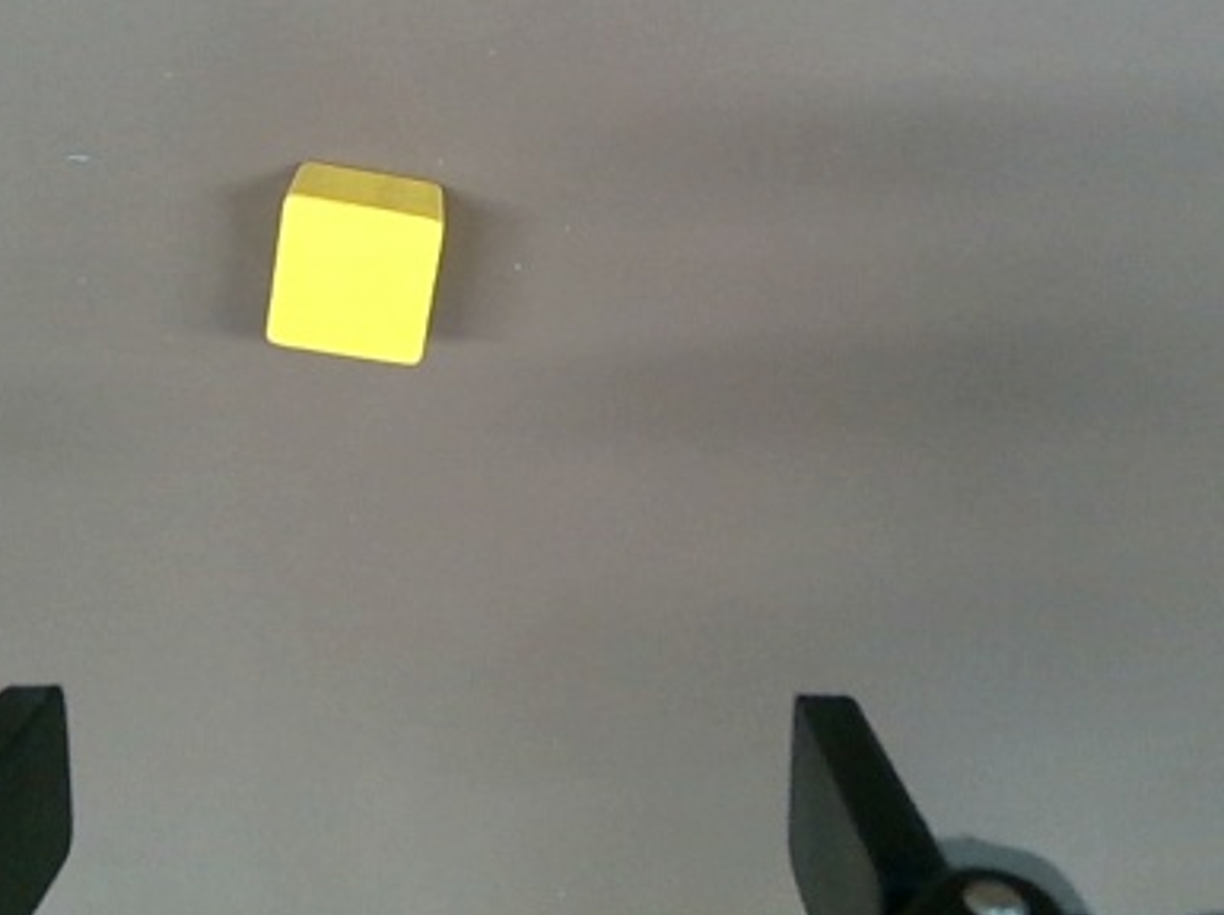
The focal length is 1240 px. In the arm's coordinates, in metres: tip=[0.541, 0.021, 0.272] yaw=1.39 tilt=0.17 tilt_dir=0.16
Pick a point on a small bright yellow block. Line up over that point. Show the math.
Small bright yellow block: pixel (364, 233)
Going straight down, the gripper lands at: (435, 269)
Error right in the picture ~ -0.022 m
Error up in the picture ~ 0.012 m
Picture right, in the arm's axes = (cos(yaw), sin(yaw)) = (cos(1.39), sin(1.39)) = (0.180, 0.984)
Picture up, in the arm's axes = (-sin(yaw), cos(yaw)) = (-0.984, 0.180)
Move = error right * picture right + error up * picture up = -0.022 * (0.180, 0.984) + 0.012 * (-0.984, 0.180) = (-0.016, -0.019) m
Target = tip + move = (0.541, 0.021) + (-0.016, -0.019) = (0.525, 0.002) m
Distance to move = sqrt((-0.016)**2 + (-0.019)**2) = 0.025 m
Already lined up (within 0.02 m)? 0.025 >= 0.02, so no
